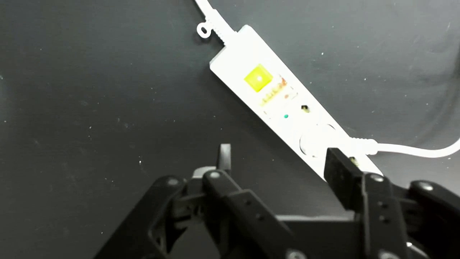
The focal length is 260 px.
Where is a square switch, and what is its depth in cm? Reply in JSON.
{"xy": [259, 77], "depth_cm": 26.4}
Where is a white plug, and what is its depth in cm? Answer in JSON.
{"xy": [363, 145], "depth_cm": 26.5}
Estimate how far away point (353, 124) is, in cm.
30.0
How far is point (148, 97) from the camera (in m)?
0.28
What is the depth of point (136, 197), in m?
0.32
